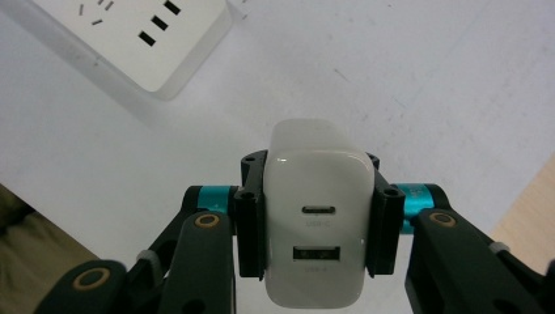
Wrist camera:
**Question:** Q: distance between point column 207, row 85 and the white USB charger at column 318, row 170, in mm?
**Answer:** The direct distance between point column 207, row 85 and the white USB charger at column 318, row 170 works out to 173 mm.

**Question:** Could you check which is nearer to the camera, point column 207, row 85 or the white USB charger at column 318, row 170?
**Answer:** Between point column 207, row 85 and the white USB charger at column 318, row 170, the one more in the foreground is the white USB charger at column 318, row 170.

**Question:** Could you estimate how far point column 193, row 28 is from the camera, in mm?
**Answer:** In camera coordinates, point column 193, row 28 has a depth of 195 mm.

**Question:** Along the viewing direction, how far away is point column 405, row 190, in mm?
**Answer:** Measured from the camera, point column 405, row 190 is 87 mm away.

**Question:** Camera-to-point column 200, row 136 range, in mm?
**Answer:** Point column 200, row 136 lies at roughly 225 mm from the camera.

